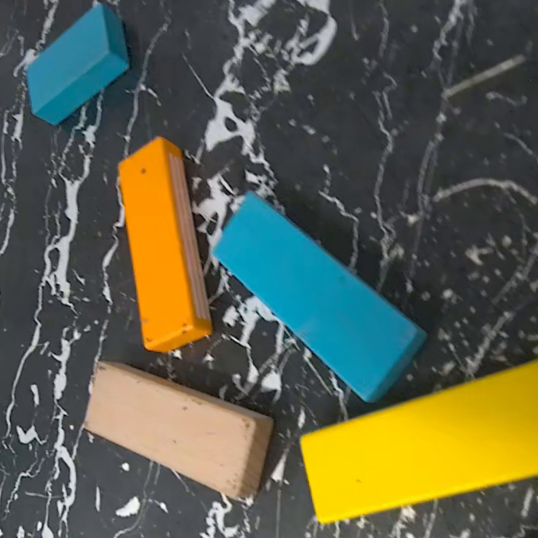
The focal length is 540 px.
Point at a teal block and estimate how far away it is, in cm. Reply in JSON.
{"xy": [83, 62], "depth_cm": 27.5}
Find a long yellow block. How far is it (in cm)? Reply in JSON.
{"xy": [497, 430], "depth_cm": 16.3}
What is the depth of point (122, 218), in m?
0.271
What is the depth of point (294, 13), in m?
0.235
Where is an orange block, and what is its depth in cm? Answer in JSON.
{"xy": [153, 181], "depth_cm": 24.3}
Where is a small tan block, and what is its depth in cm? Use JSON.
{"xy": [195, 433], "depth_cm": 21.6}
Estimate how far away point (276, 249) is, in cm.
20.8
